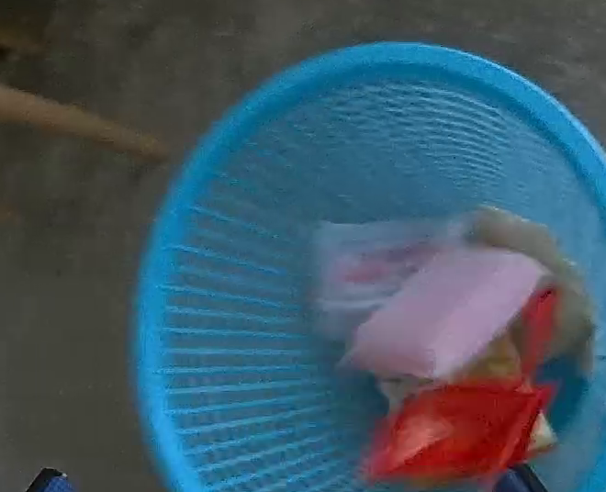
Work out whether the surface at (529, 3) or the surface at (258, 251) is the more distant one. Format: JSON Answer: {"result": "surface at (529, 3)"}
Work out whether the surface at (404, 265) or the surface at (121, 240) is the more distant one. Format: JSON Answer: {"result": "surface at (121, 240)"}
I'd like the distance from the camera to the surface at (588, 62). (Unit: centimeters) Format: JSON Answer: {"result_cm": 40.5}
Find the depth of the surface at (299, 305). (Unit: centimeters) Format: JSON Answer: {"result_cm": 36.4}
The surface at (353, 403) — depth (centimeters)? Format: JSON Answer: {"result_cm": 35.4}
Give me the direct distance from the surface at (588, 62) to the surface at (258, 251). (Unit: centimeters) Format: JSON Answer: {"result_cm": 31.0}
